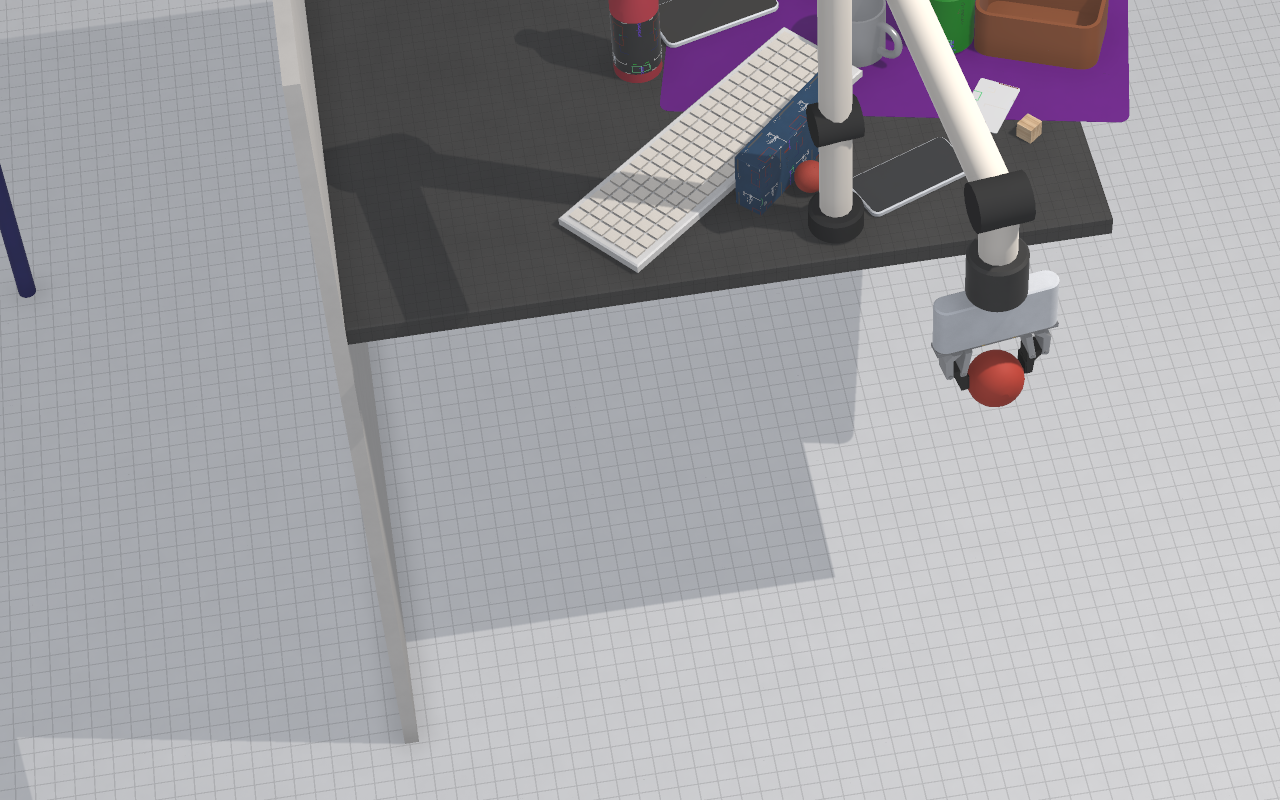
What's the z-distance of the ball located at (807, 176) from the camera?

The camera sees the ball located at (807, 176) at a depth of 4.05 m.

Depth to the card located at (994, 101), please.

In this image, the depth of the card located at (994, 101) is roughly 4.16 m.

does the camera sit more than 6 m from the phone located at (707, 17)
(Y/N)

N

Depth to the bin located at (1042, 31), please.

Looking through the camera, the bin located at (1042, 31) is about 4.16 m away.

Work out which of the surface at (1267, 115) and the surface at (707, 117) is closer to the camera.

Weighing the surface at (1267, 115) against the surface at (707, 117) for camera distance, the nearer is the surface at (707, 117).

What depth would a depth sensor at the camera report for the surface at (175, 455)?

From the viewpoint of this photo, the surface at (175, 455) is 4.99 m away.

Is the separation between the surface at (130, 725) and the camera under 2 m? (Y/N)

N

